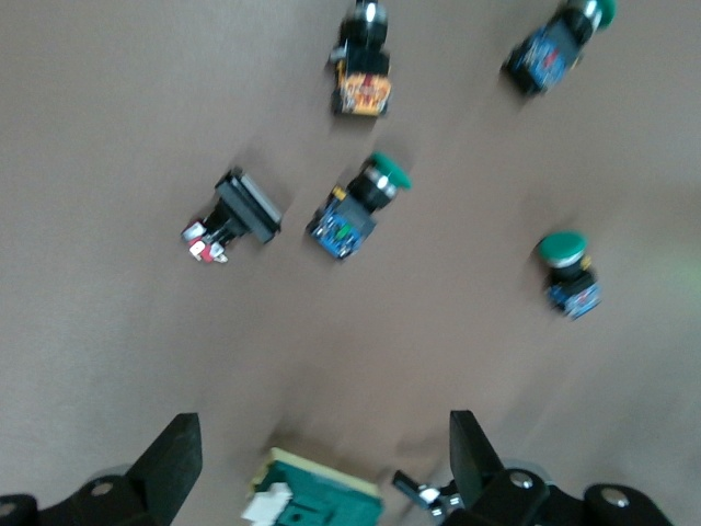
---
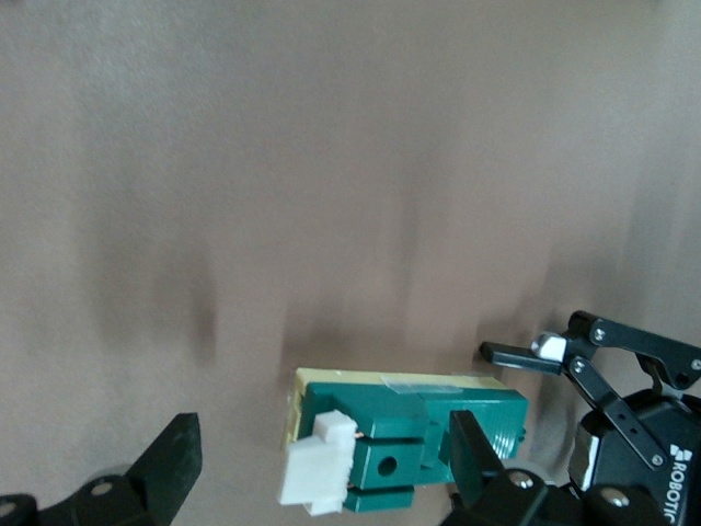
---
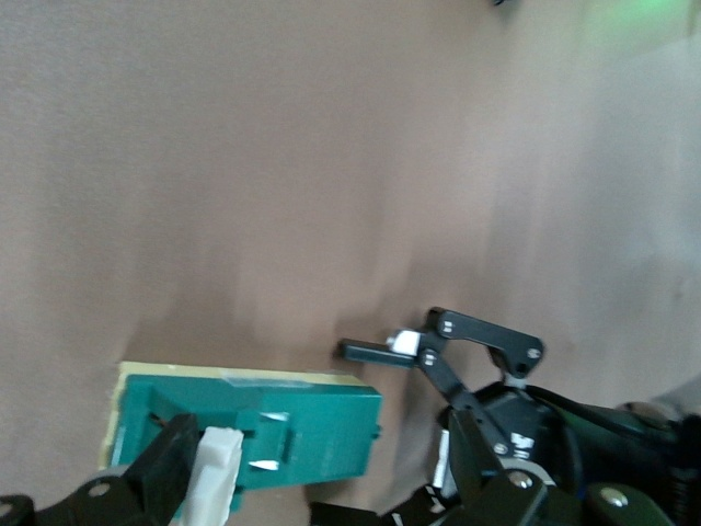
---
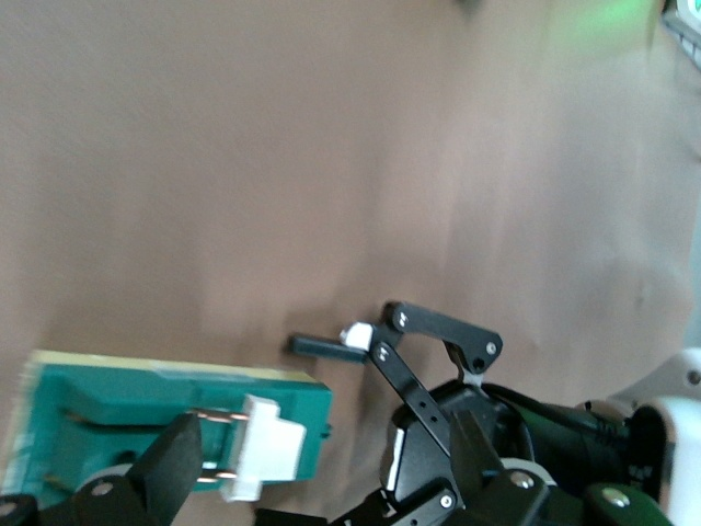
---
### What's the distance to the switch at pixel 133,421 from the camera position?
138 mm

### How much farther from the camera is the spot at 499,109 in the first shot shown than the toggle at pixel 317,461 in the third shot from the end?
183 mm

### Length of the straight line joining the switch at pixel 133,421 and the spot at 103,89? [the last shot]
125 mm

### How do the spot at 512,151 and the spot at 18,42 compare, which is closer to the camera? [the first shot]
The spot at 18,42

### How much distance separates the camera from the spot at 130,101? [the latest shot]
169 mm

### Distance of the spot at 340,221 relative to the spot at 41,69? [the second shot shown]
124 mm

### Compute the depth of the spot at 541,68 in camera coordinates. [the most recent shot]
323 mm

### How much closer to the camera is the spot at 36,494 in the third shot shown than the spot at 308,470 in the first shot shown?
204 mm

